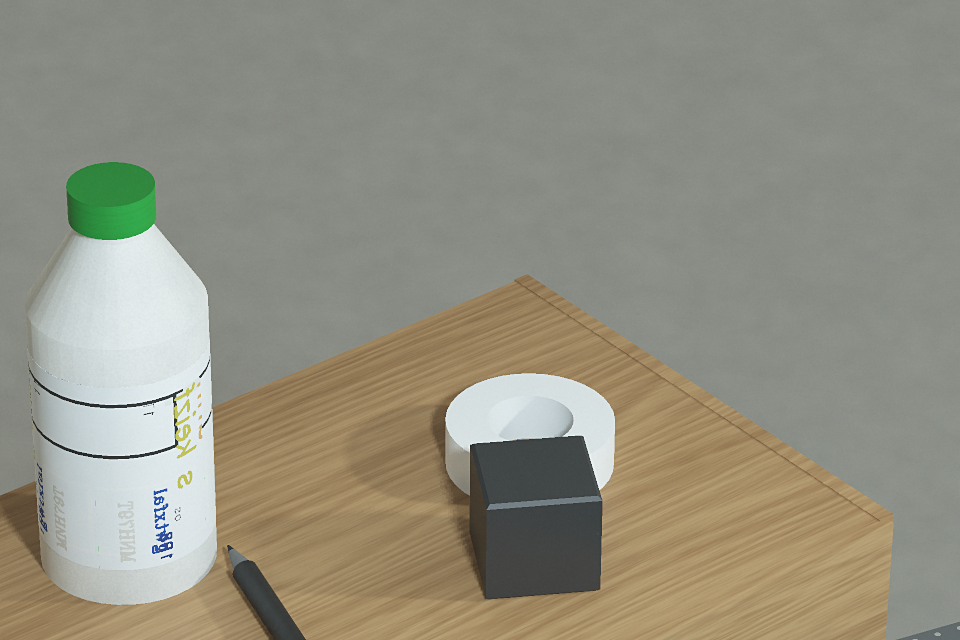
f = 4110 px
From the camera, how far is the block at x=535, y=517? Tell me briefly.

1.43 m.

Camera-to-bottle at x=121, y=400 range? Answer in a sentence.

I'd estimate 1.40 m.

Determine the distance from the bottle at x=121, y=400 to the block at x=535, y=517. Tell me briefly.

About 0.15 m, straight-line.

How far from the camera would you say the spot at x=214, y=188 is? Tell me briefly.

4.06 m, roughly.

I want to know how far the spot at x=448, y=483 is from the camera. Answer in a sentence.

The depth is 1.51 m.

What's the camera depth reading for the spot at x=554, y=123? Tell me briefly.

Around 4.17 m.

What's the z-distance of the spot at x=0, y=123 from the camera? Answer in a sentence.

I'd estimate 4.16 m.

